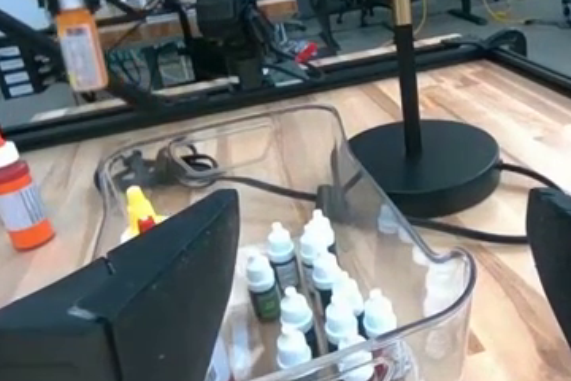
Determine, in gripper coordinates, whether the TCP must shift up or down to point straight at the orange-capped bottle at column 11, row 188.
down
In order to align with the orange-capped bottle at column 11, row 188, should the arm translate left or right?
left
